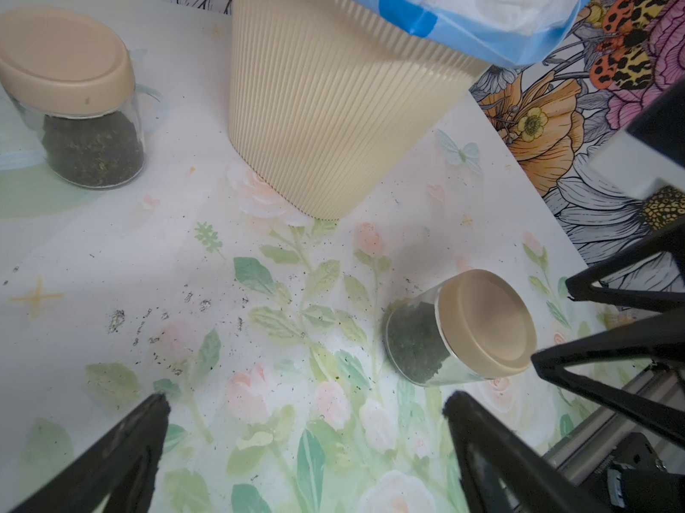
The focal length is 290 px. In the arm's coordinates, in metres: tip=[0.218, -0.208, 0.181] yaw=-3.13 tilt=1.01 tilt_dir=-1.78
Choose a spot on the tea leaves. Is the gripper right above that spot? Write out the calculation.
Tea leaves: at (416, 341)
Spot straight below the gripper: (244, 414)
Gap right in the picture ≈ 0.149 m
Gap up in the picture ≈ 0.056 m
Picture right, in the arm's axes = (cos(yaw), sin(yaw)) = (cos(-3.13), sin(-3.13)) = (-1.000, -0.012)
Picture up, in the arm's axes = (-sin(yaw), cos(yaw)) = (0.012, -1.000)
Move = gap right × picture right + gap up × picture up = 0.149 × (-1.000, -0.012) + 0.056 × (0.012, -1.000) = (-0.148, -0.058) m
Target = tip + move = (0.218, -0.208) + (-0.148, -0.058) = (0.070, -0.266) m
Distance to move = √((-0.148)² + (-0.058)²) = 0.159 m
Lined up (within 0.02 m)? 0.159 ≥ 0.02, so no
